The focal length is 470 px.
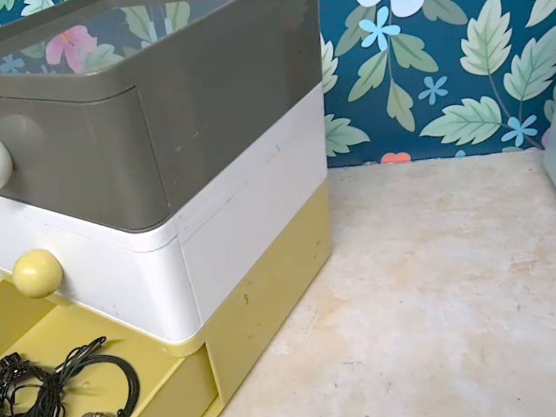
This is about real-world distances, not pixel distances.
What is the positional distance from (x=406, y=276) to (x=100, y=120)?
0.28 meters

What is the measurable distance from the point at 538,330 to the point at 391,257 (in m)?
0.12

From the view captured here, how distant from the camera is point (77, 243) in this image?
245 millimetres

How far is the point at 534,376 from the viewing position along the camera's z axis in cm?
30.8

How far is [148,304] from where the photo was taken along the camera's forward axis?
0.788 ft

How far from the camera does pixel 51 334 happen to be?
0.36 m

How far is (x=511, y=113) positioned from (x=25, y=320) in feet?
1.73

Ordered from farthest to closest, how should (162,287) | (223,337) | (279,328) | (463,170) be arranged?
(463,170) > (279,328) > (223,337) > (162,287)

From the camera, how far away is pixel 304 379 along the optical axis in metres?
0.32

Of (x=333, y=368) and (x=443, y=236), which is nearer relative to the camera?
(x=333, y=368)

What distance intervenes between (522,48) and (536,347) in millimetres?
314

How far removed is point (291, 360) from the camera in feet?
1.08

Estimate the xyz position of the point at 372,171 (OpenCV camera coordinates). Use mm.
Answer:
(98, -34, 543)

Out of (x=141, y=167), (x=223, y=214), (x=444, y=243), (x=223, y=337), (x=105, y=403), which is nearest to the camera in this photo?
(x=141, y=167)

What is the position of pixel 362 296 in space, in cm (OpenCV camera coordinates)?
(6.5, 6.7, 38.0)

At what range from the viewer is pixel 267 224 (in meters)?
0.30

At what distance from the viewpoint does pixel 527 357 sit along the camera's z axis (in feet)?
1.05

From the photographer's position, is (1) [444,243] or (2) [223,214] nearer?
(2) [223,214]

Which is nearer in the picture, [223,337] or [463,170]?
[223,337]

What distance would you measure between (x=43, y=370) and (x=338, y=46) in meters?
0.42

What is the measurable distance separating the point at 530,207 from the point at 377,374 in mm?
229

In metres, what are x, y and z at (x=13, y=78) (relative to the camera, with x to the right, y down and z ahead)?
(-0.121, -0.056, 0.206)

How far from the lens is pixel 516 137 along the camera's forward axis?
0.57 metres
